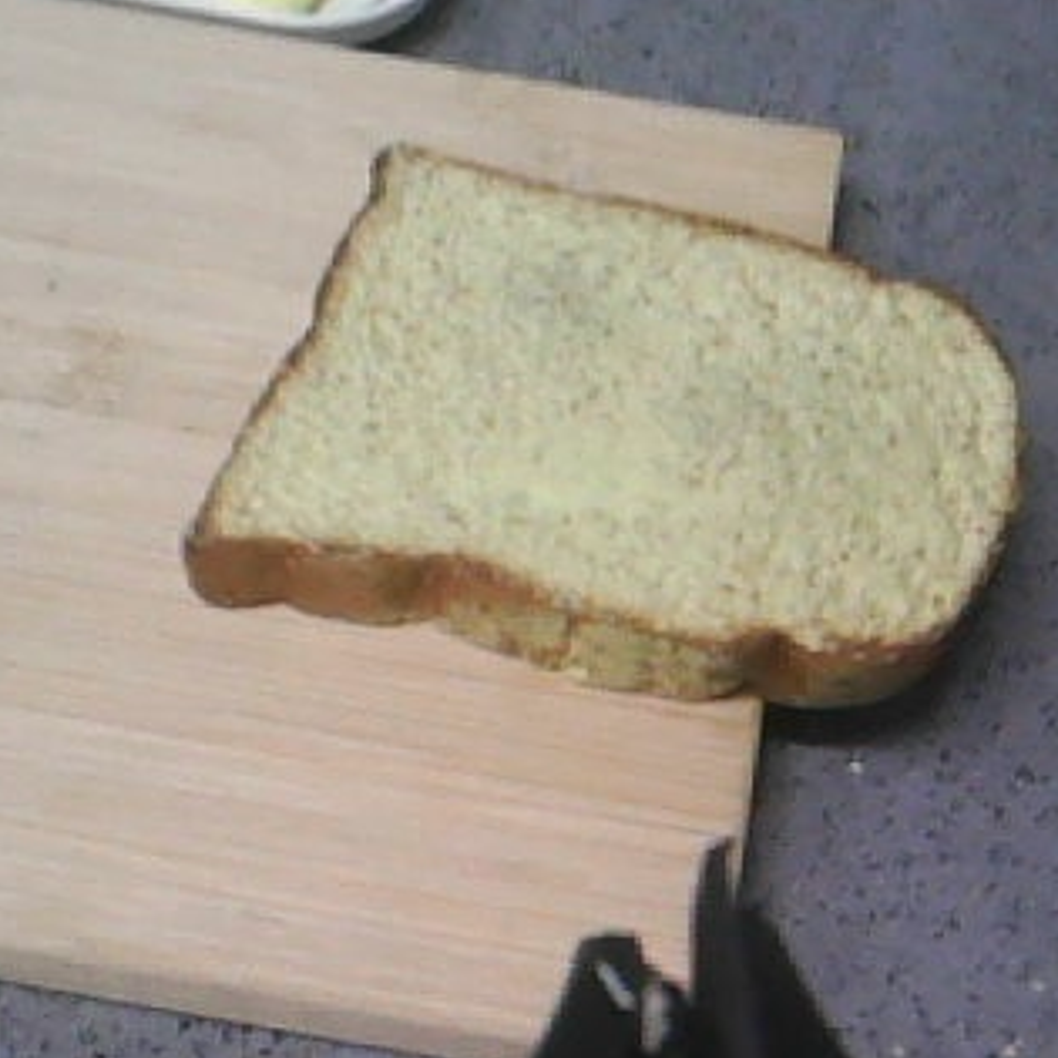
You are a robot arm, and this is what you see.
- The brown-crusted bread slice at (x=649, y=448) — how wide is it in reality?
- 137 millimetres wide.
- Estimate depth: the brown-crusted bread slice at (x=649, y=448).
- It's roughly 307 millimetres from the lens.
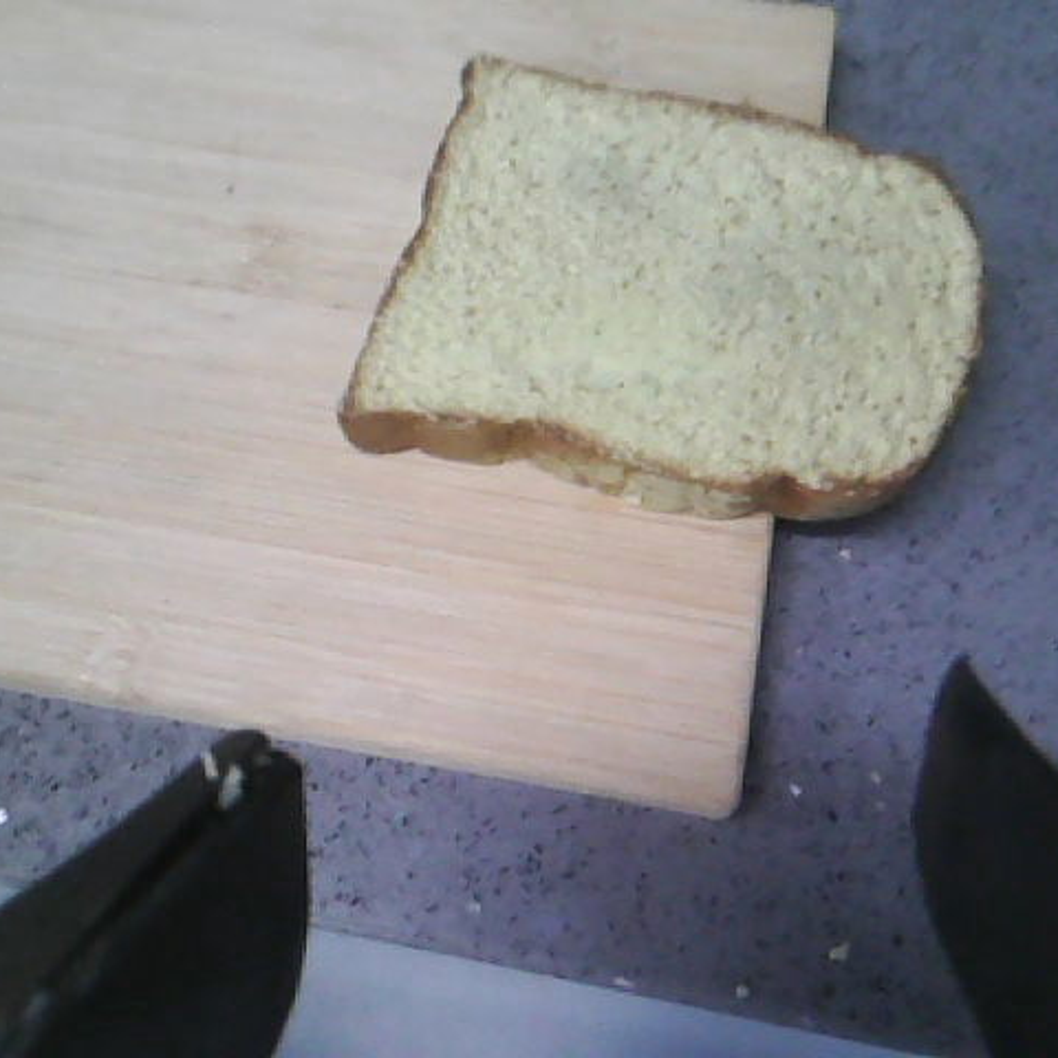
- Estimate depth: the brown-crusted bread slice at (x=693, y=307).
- It's roughly 261 millimetres from the lens.
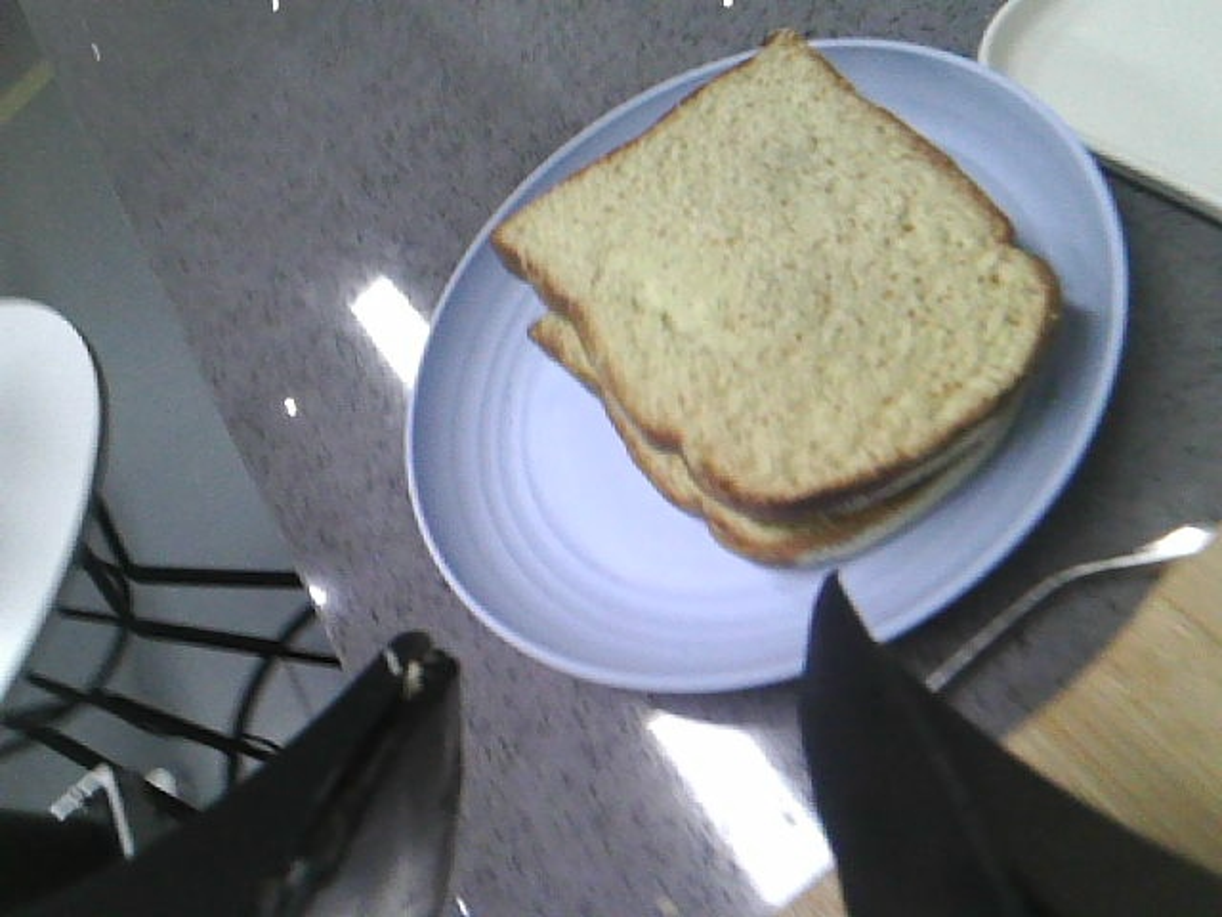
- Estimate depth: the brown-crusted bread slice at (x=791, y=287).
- It's roughly 249 millimetres from the lens.
